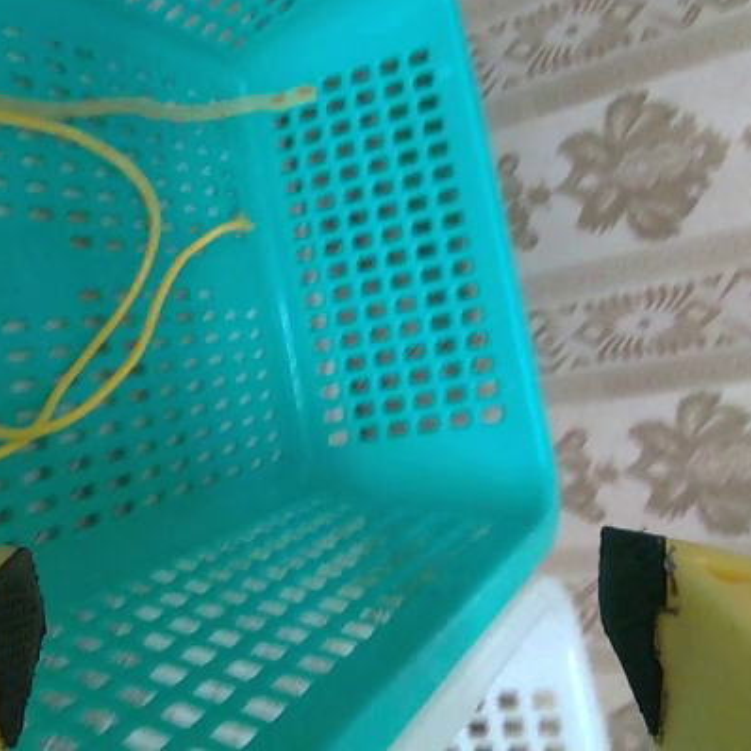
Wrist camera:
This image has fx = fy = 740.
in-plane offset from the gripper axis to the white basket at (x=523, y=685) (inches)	right: 3.2; down: 7.3
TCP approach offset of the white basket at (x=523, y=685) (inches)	4.9
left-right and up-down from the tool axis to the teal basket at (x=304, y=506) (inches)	left: 0.2; down: 5.2
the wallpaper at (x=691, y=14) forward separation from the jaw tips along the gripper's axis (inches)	10.6
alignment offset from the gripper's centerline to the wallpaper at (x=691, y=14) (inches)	right: 6.4; up: 1.9
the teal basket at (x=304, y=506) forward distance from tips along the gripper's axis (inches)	6.5
